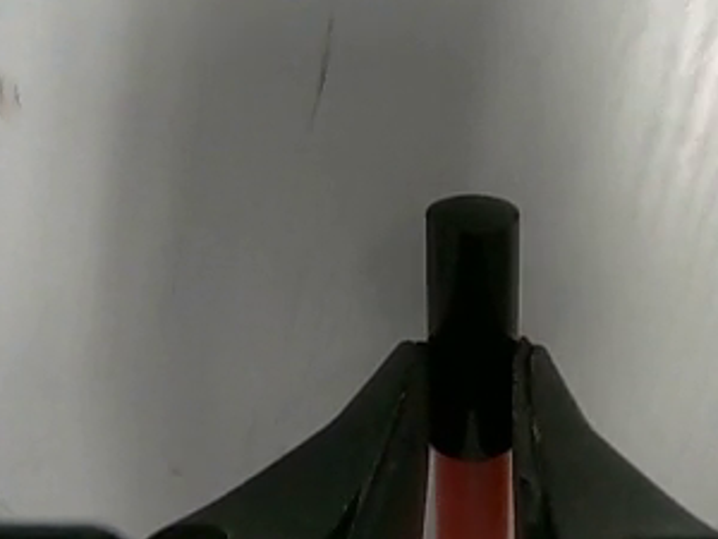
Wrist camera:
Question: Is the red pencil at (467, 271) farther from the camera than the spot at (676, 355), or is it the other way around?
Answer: The spot at (676, 355).

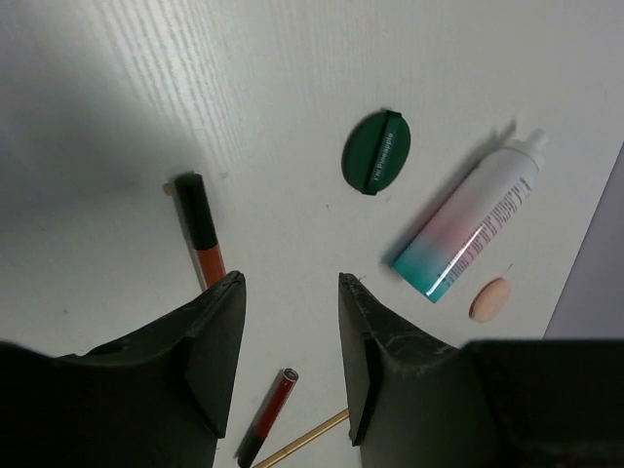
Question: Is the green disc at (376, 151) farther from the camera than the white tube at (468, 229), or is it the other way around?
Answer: The white tube.

